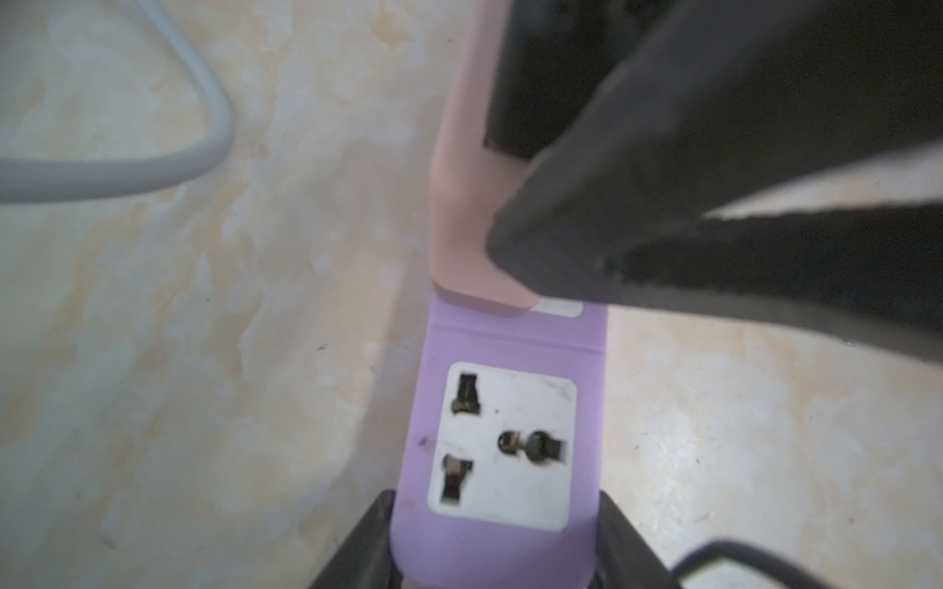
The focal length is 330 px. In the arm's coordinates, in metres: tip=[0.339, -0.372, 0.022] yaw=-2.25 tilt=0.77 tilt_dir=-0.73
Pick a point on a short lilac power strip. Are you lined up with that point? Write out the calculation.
Short lilac power strip: at (495, 512)
Where the gripper would land if it went straight down: (477, 487)
Gap right in the image: about 0.002 m
Gap up in the image: about 0.000 m
Image right, in the arm's axes = (cos(yaw), sin(yaw)) = (cos(-2.25), sin(-2.25)) = (-0.628, -0.778)
Image up, in the arm's axes = (-sin(yaw), cos(yaw)) = (0.778, -0.628)
Move = gap right * image right + gap up * image up = 0.002 * (-0.628, -0.778) + 0.000 * (0.778, -0.628) = (-0.001, -0.002) m
Target = tip + move = (0.339, -0.372) + (-0.001, -0.002) = (0.338, -0.374) m
Distance to move = sqrt((-0.001)^2 + (-0.002)^2) = 0.002 m
Lined up (within 0.02 m)? 0.002 < 0.02, so yes
